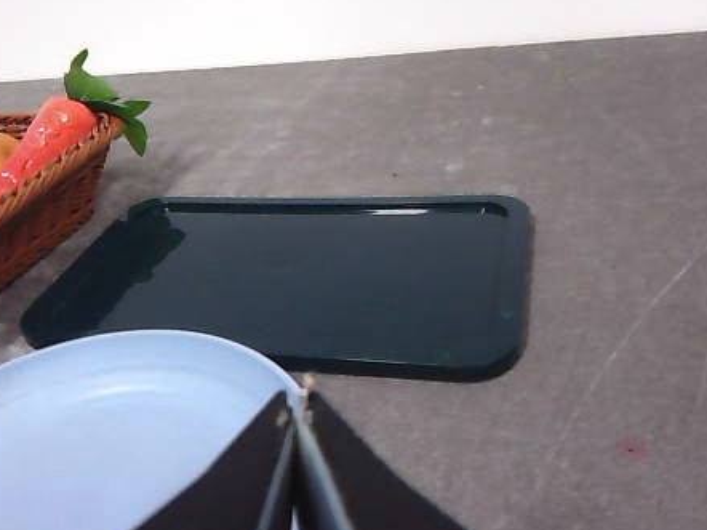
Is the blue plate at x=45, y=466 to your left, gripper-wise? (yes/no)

yes

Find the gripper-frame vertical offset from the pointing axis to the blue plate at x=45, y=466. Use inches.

down by 4.4 inches

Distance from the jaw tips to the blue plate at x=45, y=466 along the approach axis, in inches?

~5.7 inches

